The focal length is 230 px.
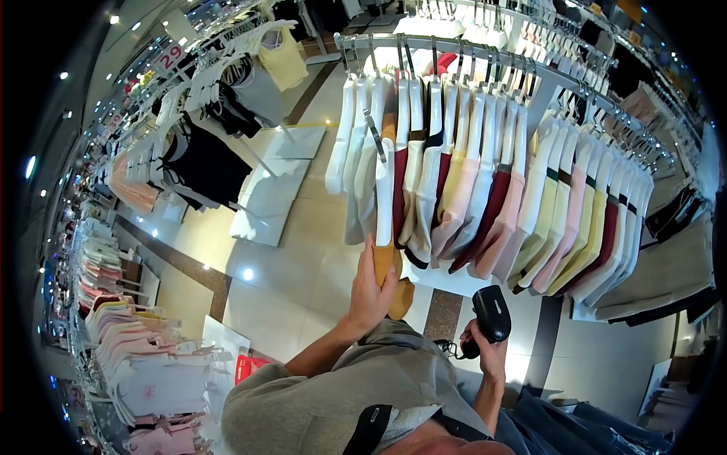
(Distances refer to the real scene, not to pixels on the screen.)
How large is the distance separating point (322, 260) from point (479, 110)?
1.637m

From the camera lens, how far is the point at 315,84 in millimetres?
2835

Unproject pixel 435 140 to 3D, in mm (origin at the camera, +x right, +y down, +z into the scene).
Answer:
(103, -179, 364)

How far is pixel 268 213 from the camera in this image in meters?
1.960

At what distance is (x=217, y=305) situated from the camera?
1.819 metres

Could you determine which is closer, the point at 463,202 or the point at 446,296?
the point at 463,202

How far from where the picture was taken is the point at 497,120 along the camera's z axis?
327 millimetres

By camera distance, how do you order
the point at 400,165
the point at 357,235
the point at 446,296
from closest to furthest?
1. the point at 400,165
2. the point at 357,235
3. the point at 446,296

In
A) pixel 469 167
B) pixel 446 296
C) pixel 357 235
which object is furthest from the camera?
pixel 446 296

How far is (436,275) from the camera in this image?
158.6 centimetres

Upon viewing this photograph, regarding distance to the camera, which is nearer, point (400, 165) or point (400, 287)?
point (400, 165)

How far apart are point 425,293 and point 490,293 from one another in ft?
3.853

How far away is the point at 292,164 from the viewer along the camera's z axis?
83.05 inches

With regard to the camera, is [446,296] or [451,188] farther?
[446,296]

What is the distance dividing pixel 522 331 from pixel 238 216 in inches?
108.85

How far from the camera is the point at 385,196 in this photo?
0.333 meters

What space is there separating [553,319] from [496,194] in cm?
168.4

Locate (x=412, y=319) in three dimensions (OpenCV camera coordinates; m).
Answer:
(0.245, 0.496, 1.472)

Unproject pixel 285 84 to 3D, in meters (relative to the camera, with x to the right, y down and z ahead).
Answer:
(-0.603, -1.076, 1.210)

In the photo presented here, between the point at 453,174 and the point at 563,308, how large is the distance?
5.859 feet

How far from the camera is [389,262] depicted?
14.74 inches

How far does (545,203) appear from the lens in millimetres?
319

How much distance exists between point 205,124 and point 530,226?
5.489 ft
